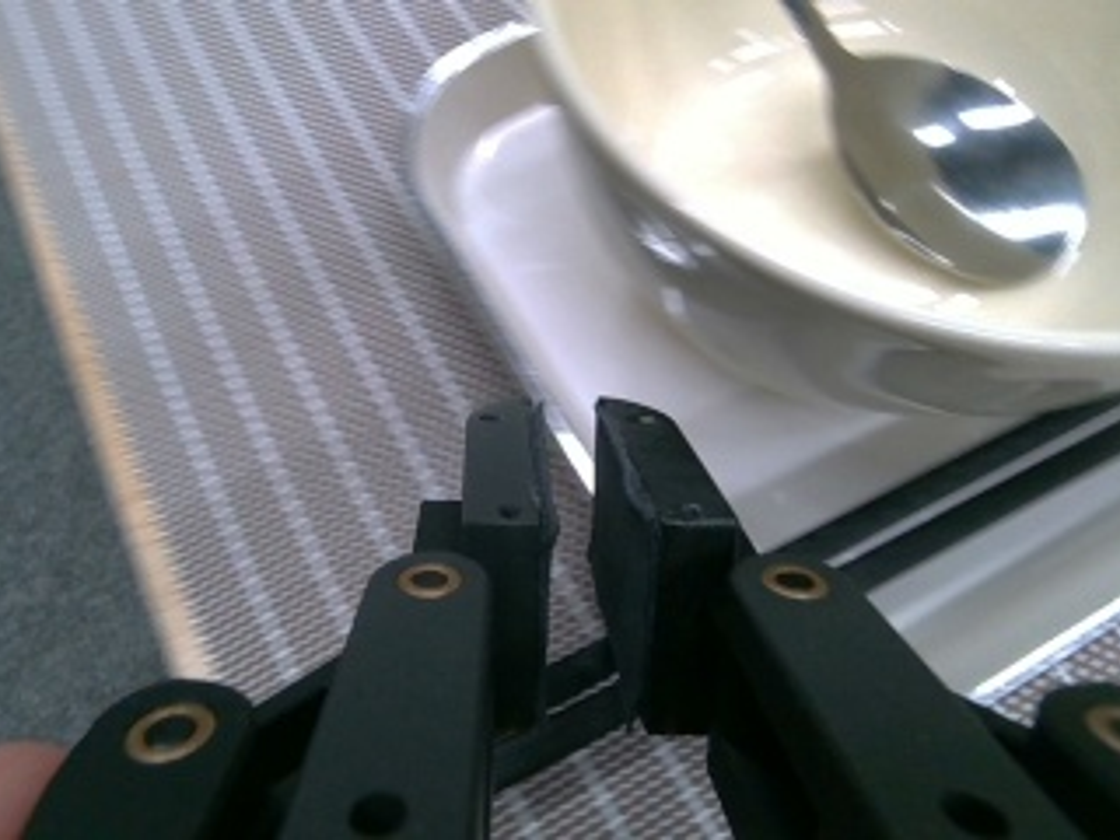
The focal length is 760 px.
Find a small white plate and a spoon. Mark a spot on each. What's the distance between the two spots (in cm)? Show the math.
Small white plate: pixel (526, 229), depth ~ 16.6 cm
Spoon: pixel (960, 159), depth ~ 12.5 cm
Offset in the image plane ~ 7.0 cm
Depth offset = 16.6 - 12.5 = 4.1 cm
Straight-line distance = sqrt(offset in the image plane**2 + depth offset**2) = sqrt(7.0**2 + 4.1**2) = 8.1 cm
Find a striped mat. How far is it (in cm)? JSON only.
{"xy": [246, 264], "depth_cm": 17.0}
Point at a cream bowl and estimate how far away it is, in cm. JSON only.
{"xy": [810, 211], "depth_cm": 14.7}
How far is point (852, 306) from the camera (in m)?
0.079
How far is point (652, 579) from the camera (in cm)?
7.5
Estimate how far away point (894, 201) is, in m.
0.130
